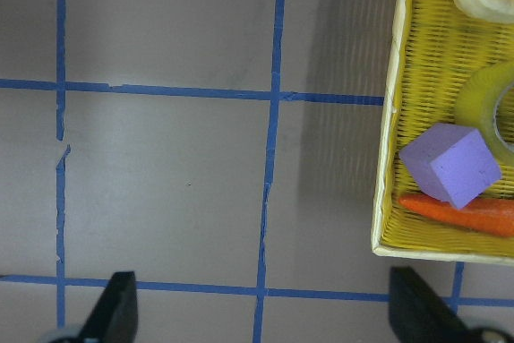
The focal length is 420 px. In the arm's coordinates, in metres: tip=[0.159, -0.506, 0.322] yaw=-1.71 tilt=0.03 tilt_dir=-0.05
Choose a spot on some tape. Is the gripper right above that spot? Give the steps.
Tape: pixel (479, 98)
Going straight down, the gripper lands at: (243, 159)
Offset right in the picture ≈ 0.243 m
Offset up in the picture ≈ 0.064 m
Picture right, in the arm's axes = (cos(yaw), sin(yaw)) = (cos(-1.71), sin(-1.71)) = (-0.139, -0.990)
Picture up, in the arm's axes = (-sin(yaw), cos(yaw)) = (0.990, -0.139)
Move = offset right × picture right + offset up × picture up = 0.243 × (-0.139, -0.990) + 0.064 × (0.990, -0.139) = (0.030, -0.249) m
New position = tip + move = (0.159, -0.506) + (0.030, -0.249) = (0.189, -0.755) m
Length of the move = √(0.030² + (-0.249)²) = 0.251 m
Lined up (within 0.02 m)? 0.251 ≥ 0.02, so no
